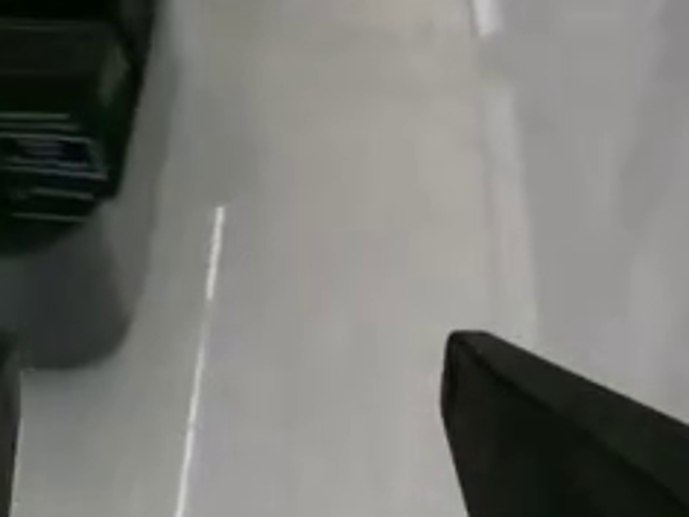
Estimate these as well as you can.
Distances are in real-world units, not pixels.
**The point at [147, 109] is how far from the point at [486, 197]?**
14.0 cm

**Depth check: which is nearer the camera, the point at [538, 363] or the point at [59, 451]?**
The point at [538, 363]

**Depth to the point at [10, 33], please.**
32.6 cm

